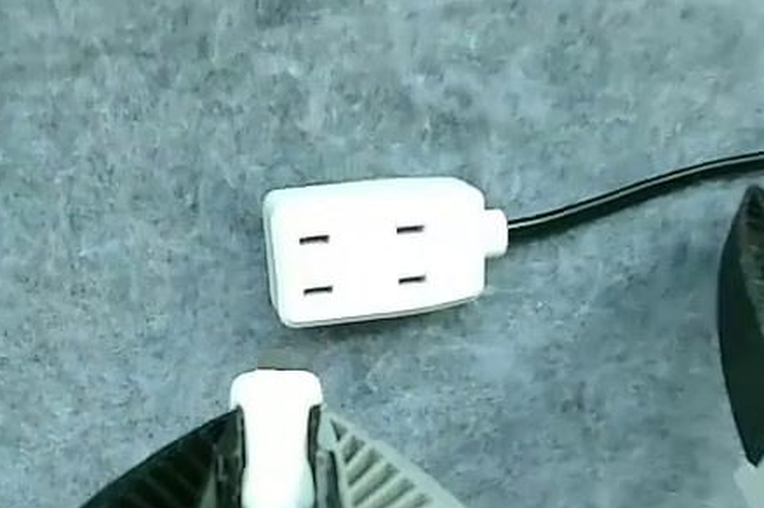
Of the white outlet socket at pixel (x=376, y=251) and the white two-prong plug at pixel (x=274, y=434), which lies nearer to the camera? the white two-prong plug
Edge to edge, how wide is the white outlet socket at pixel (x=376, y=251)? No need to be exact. about 3 cm
